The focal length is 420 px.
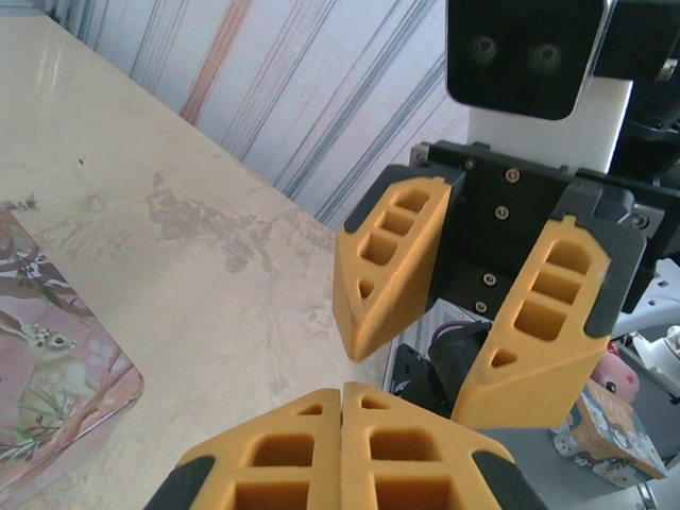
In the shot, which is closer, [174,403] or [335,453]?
[335,453]

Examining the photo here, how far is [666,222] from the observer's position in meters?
0.136

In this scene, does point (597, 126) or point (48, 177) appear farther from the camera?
point (48, 177)

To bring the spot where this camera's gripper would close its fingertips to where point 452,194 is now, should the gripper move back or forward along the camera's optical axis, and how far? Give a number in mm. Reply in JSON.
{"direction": "forward", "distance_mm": 53}

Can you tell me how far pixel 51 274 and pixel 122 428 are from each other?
13.3 centimetres

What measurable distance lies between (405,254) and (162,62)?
2.385 ft

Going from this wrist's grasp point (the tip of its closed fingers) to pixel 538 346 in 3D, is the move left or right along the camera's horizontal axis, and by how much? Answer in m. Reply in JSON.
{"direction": "right", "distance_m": 0.049}

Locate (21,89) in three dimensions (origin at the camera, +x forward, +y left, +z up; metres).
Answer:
(0.499, 0.383, 0.198)

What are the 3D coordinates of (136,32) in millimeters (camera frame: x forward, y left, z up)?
(680, 331, 365)

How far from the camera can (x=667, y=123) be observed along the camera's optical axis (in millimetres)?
176

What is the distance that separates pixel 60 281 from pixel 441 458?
300mm

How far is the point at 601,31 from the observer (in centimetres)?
10.9

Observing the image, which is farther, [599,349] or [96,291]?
[96,291]

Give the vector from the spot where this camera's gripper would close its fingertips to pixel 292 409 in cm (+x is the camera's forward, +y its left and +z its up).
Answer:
(-1.5, 0.9, 0.4)

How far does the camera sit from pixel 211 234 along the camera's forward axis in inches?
20.72

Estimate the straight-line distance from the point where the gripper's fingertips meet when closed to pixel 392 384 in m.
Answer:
0.462

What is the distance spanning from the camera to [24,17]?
1.959ft

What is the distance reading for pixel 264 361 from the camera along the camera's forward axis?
1.453ft

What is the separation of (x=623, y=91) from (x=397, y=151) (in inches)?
22.48

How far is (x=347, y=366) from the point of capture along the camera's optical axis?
0.512 metres

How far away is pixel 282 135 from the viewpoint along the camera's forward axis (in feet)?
2.332

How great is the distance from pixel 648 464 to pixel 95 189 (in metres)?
0.835

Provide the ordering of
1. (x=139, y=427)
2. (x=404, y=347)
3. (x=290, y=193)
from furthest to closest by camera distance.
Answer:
(x=290, y=193) → (x=404, y=347) → (x=139, y=427)

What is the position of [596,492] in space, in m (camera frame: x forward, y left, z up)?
(0.629, -0.401, -0.369)

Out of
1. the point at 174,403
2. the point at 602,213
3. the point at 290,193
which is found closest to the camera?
the point at 602,213

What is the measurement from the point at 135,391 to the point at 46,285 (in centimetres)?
9.4

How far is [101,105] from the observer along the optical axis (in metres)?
0.567
